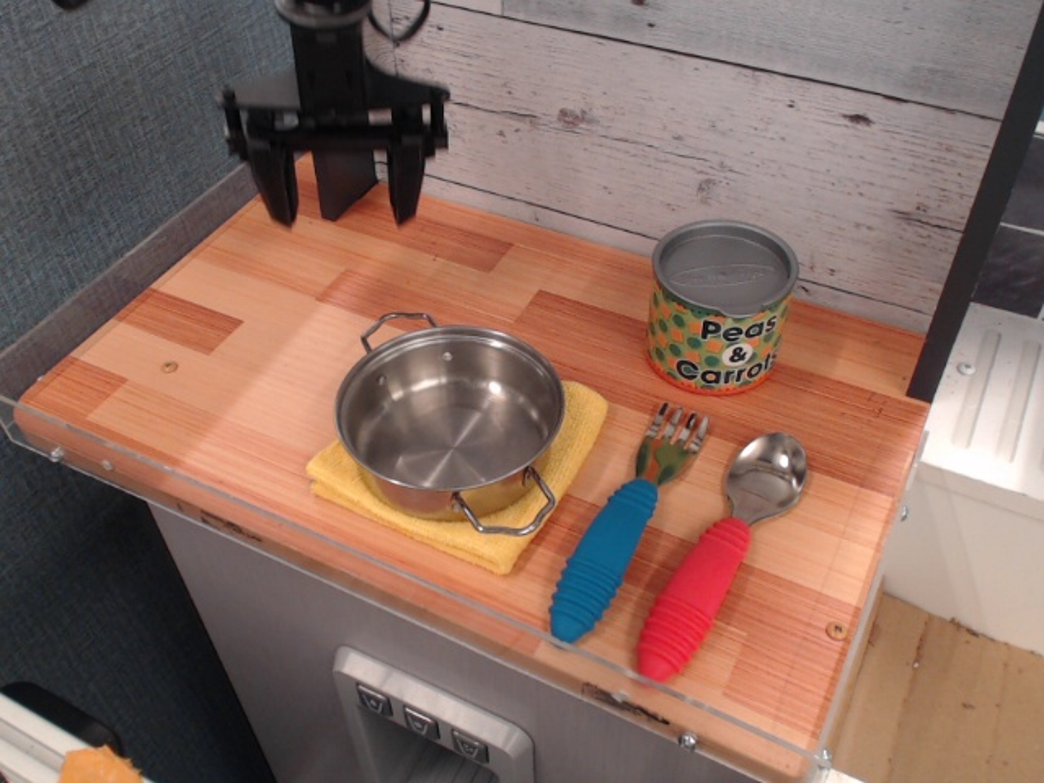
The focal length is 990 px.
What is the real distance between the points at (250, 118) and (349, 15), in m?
0.076
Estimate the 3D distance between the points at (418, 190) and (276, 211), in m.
0.068
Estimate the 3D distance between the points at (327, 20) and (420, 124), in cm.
6.9
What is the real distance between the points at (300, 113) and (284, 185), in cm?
3.8
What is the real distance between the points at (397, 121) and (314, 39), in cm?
6.3
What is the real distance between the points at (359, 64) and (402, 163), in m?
0.051
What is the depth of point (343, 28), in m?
0.403
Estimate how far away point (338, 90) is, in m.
0.431
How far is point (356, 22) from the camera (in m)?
0.405
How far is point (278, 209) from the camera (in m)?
0.472
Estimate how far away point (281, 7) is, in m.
0.405
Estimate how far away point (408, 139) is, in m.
0.451
